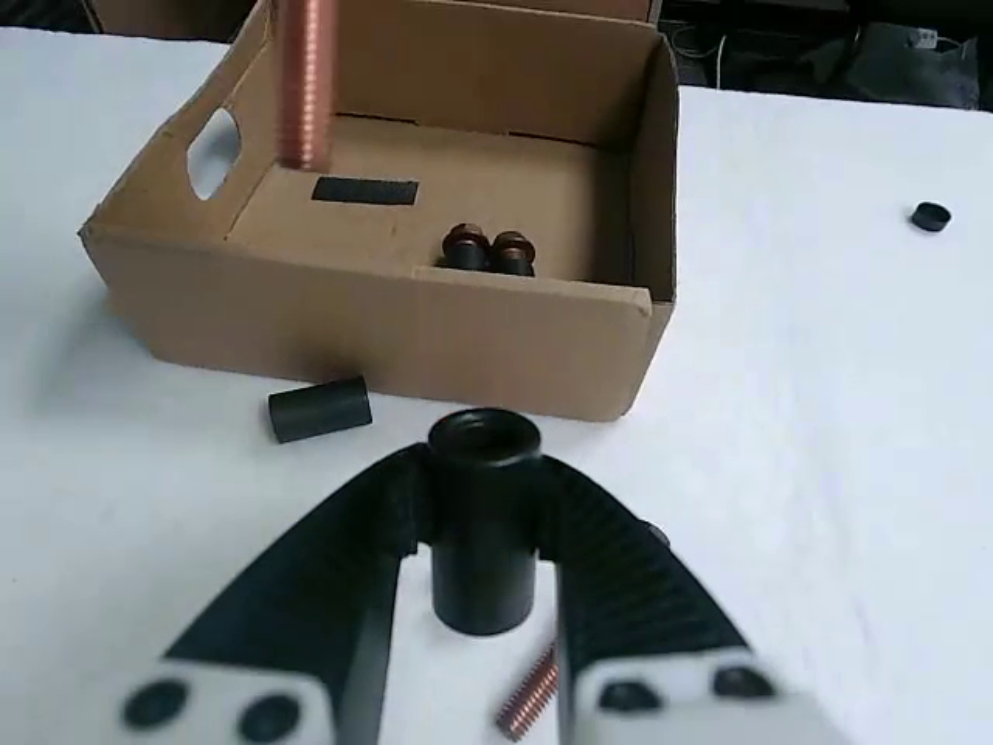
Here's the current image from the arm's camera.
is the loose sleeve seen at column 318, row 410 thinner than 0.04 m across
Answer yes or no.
Yes

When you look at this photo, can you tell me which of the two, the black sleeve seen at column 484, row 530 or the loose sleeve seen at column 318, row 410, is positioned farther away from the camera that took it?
Of the pair the black sleeve seen at column 484, row 530 and the loose sleeve seen at column 318, row 410, the one farther out is the loose sleeve.

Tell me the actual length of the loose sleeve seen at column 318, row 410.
The longest measurement of the loose sleeve seen at column 318, row 410 is around 0.033 m.

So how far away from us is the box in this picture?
The depth of the box is 0.236 m.

